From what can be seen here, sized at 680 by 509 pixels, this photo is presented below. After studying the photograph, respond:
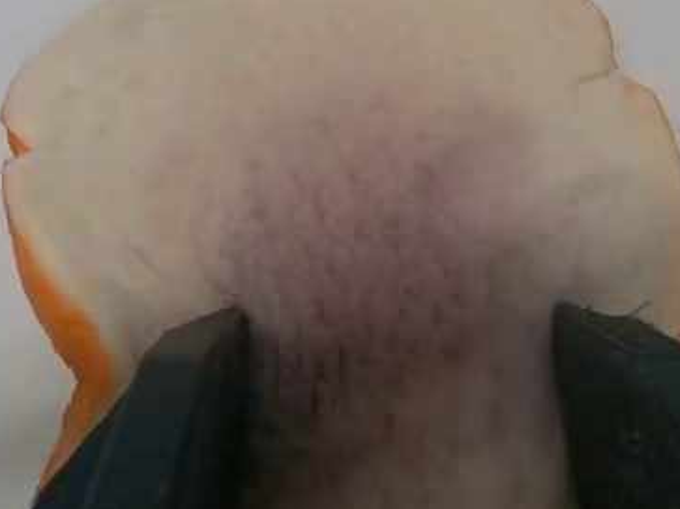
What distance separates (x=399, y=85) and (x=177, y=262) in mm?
41

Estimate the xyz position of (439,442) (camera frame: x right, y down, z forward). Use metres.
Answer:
(0.012, 0.022, 0.088)

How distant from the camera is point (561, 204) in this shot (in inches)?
4.00

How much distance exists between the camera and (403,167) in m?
0.102

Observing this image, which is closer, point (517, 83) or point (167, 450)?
point (167, 450)

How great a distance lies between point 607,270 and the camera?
0.327ft

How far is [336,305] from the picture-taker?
0.095m

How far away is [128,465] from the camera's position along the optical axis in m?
0.064

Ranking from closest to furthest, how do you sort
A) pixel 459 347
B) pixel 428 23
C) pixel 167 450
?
pixel 167 450 < pixel 459 347 < pixel 428 23

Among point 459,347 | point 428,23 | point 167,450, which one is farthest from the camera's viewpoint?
point 428,23

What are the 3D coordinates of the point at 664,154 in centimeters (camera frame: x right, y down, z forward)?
(4.7, -1.5, 10.9)

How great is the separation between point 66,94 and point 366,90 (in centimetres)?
4.5

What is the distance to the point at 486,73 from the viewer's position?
0.110 meters

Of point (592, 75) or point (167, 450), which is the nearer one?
point (167, 450)

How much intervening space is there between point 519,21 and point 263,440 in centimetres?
7.4

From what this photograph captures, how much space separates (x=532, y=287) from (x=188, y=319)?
0.146ft

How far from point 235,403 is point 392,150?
4.1 cm

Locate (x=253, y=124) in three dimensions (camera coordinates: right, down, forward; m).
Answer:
(-0.012, -0.018, 0.106)

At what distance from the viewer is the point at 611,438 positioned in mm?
76

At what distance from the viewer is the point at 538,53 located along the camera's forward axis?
0.113 m

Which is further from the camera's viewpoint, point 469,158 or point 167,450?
point 469,158

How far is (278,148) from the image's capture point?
0.104 meters

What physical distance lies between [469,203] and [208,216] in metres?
0.035
